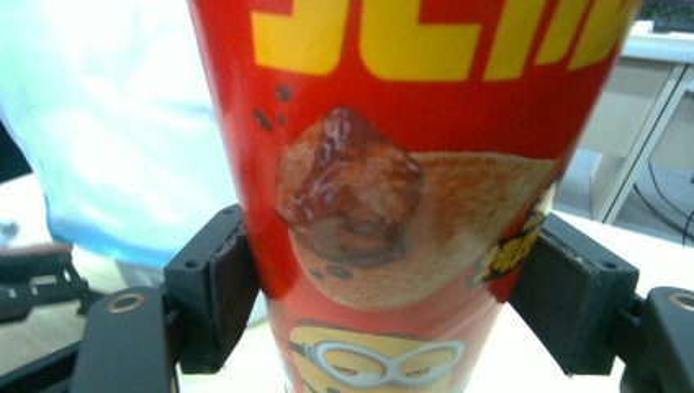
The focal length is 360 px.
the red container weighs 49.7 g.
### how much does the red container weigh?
the red container weighs 49.7 g.

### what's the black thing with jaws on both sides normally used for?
grabbing and holding things

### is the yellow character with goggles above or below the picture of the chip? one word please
below

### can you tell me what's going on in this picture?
a red container with yellow lettering, a chip picture and a goggled cartoon character is between the black jaws of a gripper, with a light blue bag and office furniture behind it.

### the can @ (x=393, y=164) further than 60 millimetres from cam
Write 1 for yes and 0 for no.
0

